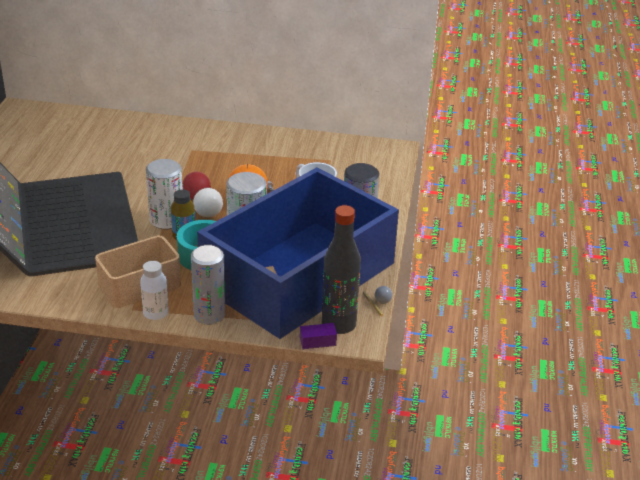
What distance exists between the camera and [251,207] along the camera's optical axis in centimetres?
183.0

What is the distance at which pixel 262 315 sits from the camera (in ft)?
5.684

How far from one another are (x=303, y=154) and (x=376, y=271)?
44.2cm

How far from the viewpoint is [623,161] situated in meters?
3.564

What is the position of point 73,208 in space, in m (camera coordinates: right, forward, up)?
(-0.477, 2.000, 0.061)

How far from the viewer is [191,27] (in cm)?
220.5

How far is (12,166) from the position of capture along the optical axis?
2.141 metres

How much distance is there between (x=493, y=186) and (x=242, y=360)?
3.827 ft

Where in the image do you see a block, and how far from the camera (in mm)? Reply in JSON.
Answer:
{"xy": [318, 336], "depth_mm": 1699}

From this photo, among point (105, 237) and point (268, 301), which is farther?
point (105, 237)

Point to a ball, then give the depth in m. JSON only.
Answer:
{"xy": [208, 202], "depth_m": 1.973}

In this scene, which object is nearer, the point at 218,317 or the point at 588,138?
the point at 218,317

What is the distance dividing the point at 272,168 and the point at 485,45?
7.753ft

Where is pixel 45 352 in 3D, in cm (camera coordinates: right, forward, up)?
(-71.3, 268.6, -29.2)

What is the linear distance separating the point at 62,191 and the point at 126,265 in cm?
30.1

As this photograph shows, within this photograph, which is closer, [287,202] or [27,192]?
[287,202]

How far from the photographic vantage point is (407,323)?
2826 mm

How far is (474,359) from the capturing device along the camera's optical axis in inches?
106.89

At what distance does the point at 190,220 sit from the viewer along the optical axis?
192.3 centimetres
